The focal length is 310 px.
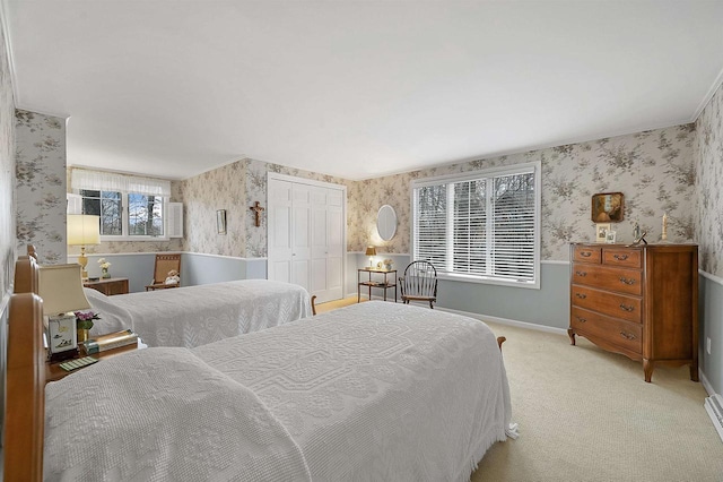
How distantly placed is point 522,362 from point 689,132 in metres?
2.98

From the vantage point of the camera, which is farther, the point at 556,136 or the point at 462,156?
the point at 462,156

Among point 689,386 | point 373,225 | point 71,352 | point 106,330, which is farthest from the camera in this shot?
point 373,225

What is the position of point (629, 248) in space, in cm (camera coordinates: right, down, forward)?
(251, 7, 294)

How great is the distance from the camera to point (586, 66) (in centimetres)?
223

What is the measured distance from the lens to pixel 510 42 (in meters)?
1.97

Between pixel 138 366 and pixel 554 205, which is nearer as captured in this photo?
pixel 138 366

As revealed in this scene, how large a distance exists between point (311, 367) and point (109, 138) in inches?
168

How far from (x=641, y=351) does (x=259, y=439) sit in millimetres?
3467

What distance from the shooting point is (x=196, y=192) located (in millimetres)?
6000

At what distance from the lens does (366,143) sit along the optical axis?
3.98m

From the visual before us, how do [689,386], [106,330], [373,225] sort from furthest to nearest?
[373,225], [689,386], [106,330]

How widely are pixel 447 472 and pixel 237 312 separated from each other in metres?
2.26

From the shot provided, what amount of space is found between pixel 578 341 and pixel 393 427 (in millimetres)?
3692

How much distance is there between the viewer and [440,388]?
54.2 inches

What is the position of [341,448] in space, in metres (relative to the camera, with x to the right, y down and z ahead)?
(-0.06, 0.63, 0.95)

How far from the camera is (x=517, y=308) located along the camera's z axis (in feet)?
14.4

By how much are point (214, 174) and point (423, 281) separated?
3.98 metres

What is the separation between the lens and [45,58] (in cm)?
216

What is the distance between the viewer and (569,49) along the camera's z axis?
2031 mm

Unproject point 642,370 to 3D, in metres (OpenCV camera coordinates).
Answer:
(2.68, 1.24, 3.00)

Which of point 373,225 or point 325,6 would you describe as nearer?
point 325,6

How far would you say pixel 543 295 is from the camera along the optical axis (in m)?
4.18
